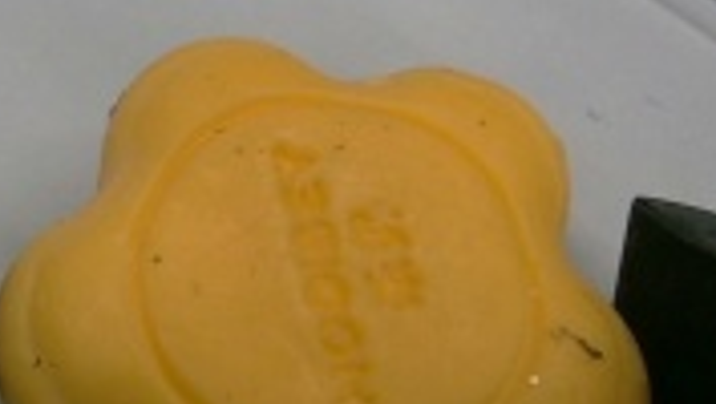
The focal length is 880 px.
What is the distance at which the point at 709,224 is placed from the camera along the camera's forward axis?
3.57 inches

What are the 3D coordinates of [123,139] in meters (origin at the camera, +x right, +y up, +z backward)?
(-0.025, 0.007, -0.092)

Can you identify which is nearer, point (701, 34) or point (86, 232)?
point (86, 232)

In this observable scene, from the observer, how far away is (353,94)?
0.10 meters

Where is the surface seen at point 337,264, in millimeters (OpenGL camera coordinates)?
(-2, -6, -85)

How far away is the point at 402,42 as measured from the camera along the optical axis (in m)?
0.14

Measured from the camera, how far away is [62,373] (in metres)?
0.08

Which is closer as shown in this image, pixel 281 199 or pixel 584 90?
pixel 281 199

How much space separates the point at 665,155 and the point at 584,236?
2.0 centimetres

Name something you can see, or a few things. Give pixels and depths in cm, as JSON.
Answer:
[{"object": "yellow flower-shaped soap bar", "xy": [317, 369], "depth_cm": 8.0}]

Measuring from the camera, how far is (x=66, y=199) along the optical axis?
11.9 centimetres

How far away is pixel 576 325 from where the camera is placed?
0.09m

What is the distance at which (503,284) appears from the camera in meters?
0.09

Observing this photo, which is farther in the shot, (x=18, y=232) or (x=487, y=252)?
(x=18, y=232)

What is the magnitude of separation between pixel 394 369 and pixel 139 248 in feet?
0.09

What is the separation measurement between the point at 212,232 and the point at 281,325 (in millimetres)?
11

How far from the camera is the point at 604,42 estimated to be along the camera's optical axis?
0.15m

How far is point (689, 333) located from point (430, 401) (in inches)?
1.02
